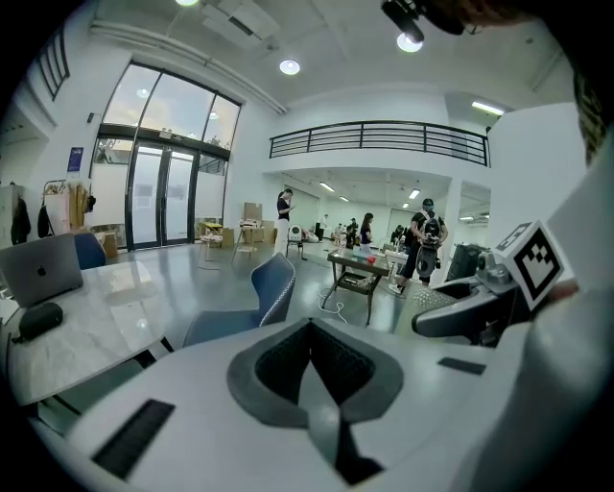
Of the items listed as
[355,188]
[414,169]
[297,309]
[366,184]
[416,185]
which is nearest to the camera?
[297,309]

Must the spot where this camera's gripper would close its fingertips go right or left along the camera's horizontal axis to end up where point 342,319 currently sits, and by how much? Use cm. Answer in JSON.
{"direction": "right", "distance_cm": 36.4}

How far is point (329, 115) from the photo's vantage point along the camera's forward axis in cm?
337.3

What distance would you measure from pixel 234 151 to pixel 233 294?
410.4cm

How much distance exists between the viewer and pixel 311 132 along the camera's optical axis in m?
3.682

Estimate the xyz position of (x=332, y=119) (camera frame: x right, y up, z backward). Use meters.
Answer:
(0.714, 3.667, -3.356)

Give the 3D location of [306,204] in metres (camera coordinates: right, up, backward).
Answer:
(-0.055, 1.993, -6.639)

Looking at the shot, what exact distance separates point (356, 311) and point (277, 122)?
628.2 cm

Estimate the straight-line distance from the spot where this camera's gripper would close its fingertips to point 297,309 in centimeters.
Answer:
158.4

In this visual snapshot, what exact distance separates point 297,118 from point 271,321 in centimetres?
570.4

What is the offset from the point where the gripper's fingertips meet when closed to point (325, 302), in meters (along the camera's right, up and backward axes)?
(0.222, -0.657, -1.656)

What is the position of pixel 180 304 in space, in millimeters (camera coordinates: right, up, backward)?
(-1422, -647, -1250)

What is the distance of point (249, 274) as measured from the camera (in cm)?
233.0

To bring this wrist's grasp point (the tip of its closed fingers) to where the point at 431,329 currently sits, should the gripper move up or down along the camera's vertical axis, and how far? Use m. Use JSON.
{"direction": "down", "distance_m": 0.029}

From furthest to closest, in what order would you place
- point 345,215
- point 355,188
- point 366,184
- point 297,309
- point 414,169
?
point 345,215 → point 355,188 → point 366,184 → point 414,169 → point 297,309

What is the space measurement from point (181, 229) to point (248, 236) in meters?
1.972

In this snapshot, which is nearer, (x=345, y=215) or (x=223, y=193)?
(x=223, y=193)

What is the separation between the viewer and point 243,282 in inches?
80.27

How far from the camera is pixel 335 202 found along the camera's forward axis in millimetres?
6287

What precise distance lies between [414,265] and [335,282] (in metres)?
1.490

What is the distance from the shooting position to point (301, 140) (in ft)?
12.848

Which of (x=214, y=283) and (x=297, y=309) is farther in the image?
(x=214, y=283)

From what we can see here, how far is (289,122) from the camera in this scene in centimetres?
408.9

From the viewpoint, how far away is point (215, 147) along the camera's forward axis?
3218 millimetres

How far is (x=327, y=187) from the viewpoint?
5.317 metres

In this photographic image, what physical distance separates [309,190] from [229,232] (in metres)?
3.980
